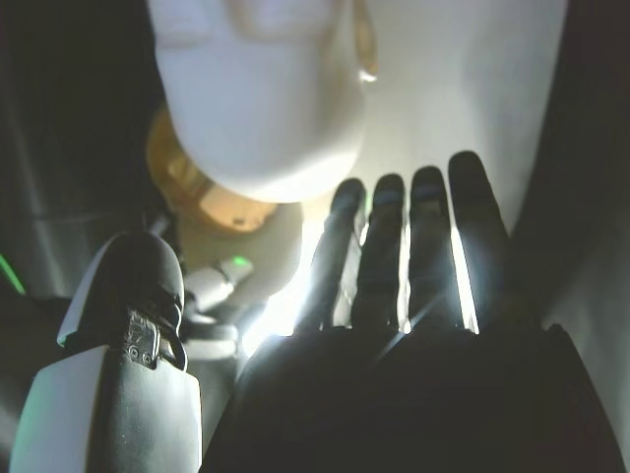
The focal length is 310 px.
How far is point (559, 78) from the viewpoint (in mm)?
392

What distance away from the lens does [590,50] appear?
1.203 ft

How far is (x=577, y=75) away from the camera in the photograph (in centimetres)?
38.4

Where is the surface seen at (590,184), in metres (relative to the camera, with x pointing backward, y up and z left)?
(-0.442, 0.081, -0.376)

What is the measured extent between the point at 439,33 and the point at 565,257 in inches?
16.29

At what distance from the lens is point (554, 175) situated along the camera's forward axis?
0.47 meters

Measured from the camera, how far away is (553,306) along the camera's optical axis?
0.57 m

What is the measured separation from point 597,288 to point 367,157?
42.7cm

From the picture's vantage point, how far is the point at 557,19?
358 mm

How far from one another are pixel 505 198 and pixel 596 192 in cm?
12.3

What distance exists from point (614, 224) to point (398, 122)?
1.156ft

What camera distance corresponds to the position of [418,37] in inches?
15.71

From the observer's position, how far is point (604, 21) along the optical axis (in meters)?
0.35

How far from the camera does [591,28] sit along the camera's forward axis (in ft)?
1.16

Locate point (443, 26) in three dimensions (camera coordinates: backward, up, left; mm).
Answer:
(-385, 272, -138)

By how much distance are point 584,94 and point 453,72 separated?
0.17 meters

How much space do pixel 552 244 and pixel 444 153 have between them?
9.88 inches

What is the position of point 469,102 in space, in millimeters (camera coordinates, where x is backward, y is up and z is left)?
(-436, 195, -191)
